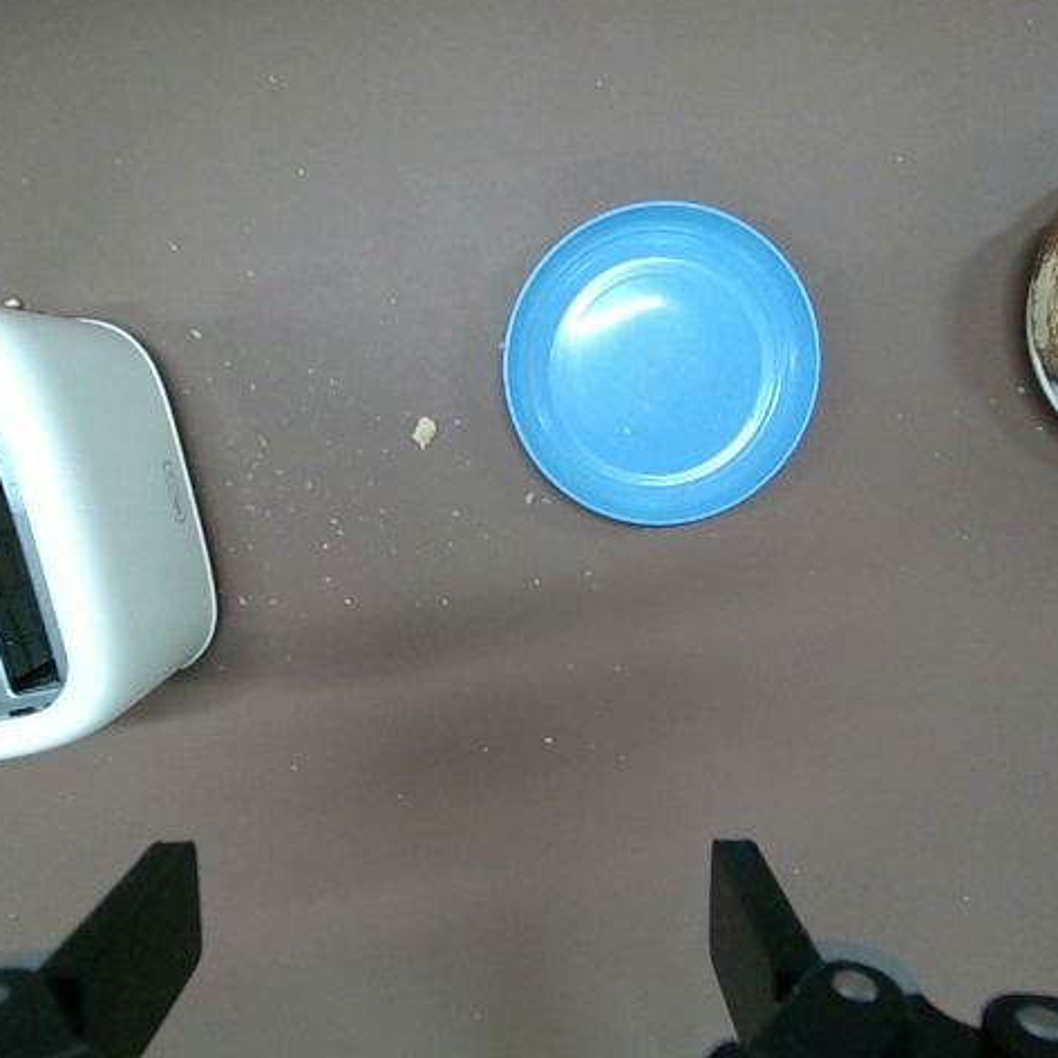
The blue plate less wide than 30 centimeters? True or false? True.
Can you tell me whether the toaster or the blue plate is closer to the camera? toaster
